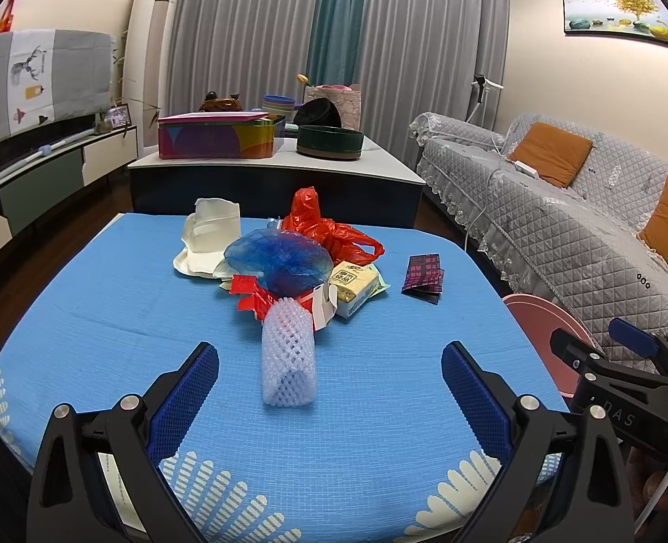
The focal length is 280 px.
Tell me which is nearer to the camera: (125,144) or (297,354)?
(297,354)

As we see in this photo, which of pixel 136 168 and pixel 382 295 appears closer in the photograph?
pixel 382 295

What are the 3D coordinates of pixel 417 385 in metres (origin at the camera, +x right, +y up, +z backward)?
(0.080, -0.109, -0.245)

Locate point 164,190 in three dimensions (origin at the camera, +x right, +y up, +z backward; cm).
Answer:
(-32.6, 15.5, -45.3)

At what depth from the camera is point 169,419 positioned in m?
0.066

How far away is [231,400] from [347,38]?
2.345 meters

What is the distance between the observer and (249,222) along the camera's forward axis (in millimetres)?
472

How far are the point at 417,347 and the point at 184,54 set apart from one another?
8.465ft

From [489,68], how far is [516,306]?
253.7 cm

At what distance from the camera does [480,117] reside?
75.31 inches

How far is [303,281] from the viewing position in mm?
299

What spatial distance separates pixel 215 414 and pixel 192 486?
6.8 centimetres

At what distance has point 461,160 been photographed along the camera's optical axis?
1209mm

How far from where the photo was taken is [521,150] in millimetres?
1321

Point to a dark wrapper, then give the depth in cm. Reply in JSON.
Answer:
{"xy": [423, 272], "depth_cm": 38.6}

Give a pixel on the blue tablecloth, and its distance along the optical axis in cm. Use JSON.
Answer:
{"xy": [103, 323], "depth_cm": 23.5}

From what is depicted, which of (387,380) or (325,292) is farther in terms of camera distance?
(325,292)

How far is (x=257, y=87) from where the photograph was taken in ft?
5.946

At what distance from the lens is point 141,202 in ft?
1.511
